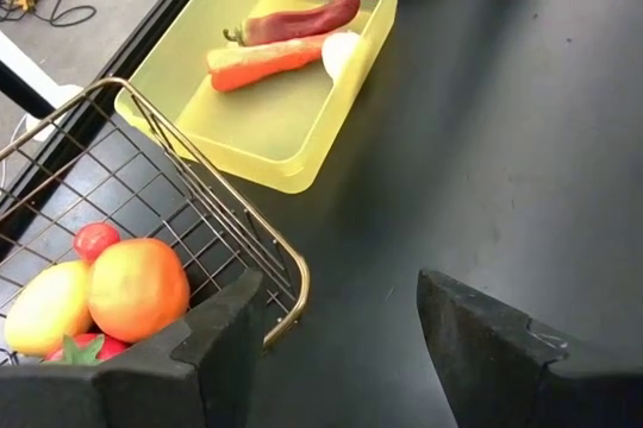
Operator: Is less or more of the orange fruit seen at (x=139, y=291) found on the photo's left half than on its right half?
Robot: More.
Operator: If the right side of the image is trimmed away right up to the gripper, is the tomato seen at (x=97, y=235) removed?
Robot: No.
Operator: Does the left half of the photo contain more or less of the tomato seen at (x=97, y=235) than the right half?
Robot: More.
